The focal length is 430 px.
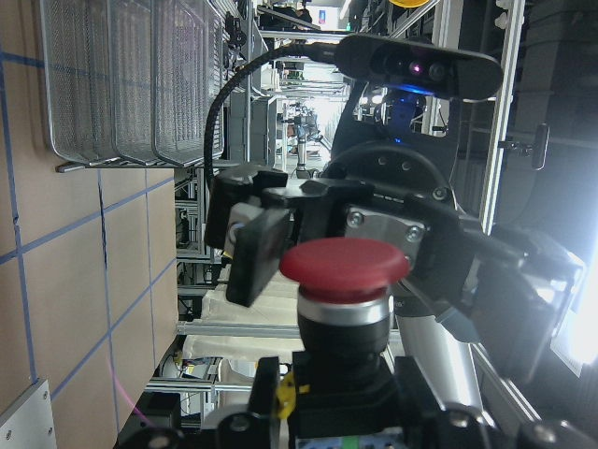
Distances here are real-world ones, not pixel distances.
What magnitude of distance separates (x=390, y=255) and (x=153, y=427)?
0.251 feet

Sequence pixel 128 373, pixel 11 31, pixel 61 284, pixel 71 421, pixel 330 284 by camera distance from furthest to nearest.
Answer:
1. pixel 128 373
2. pixel 71 421
3. pixel 61 284
4. pixel 11 31
5. pixel 330 284

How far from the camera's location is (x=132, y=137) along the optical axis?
2.126 ft

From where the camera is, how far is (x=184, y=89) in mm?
736

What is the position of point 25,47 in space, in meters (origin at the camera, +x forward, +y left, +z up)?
(0.548, 0.351, 0.228)

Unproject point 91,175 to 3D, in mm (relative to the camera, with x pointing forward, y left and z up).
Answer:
(745, 362, 87)

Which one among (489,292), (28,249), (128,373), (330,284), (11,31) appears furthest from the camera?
(128,373)

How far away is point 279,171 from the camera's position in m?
0.194

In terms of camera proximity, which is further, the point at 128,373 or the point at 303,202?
the point at 128,373

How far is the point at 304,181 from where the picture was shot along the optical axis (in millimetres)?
189

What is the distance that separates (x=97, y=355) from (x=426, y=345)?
2.101 ft

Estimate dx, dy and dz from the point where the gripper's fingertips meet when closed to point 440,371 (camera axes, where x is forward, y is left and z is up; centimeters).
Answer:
(27.4, -12.7, -8.8)

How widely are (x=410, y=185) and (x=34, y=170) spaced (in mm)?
553

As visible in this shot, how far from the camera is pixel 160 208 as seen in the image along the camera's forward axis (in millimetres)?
1148

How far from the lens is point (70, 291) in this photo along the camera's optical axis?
2.280 ft

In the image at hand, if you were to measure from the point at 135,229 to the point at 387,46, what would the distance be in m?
0.864

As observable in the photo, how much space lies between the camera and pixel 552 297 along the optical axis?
5.50 inches

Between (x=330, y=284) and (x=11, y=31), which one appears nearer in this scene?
(x=330, y=284)

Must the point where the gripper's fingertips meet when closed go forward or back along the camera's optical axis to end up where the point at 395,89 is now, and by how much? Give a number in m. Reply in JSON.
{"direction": "forward", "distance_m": 0.069}

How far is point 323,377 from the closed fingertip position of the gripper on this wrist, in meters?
0.038

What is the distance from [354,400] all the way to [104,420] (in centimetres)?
89.6

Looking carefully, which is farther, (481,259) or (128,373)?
(128,373)

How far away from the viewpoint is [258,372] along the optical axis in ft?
0.472

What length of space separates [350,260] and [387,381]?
0.124 ft

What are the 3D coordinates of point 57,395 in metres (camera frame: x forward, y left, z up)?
(0.671, 0.379, -0.262)

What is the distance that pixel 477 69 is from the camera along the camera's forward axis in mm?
219

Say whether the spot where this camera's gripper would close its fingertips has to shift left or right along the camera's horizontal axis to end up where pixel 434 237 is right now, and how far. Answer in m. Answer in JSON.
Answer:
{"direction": "right", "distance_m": 0.041}
